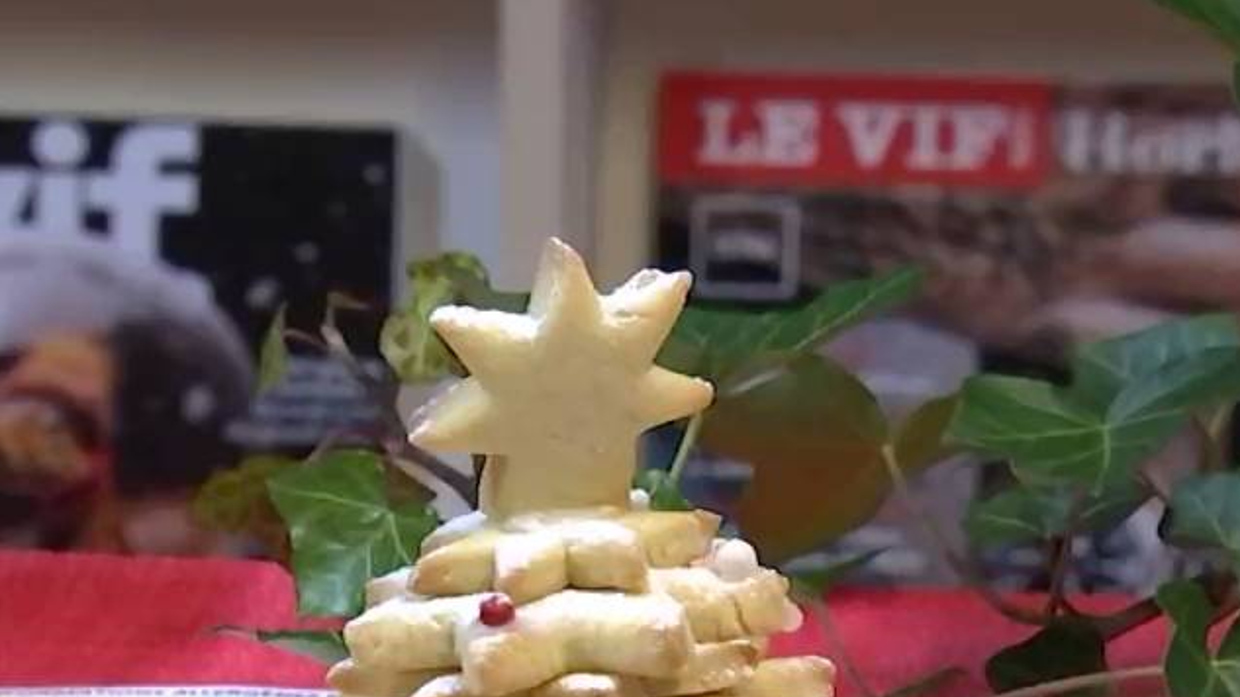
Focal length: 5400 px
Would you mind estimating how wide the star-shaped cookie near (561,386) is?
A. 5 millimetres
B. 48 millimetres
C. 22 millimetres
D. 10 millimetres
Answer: B.
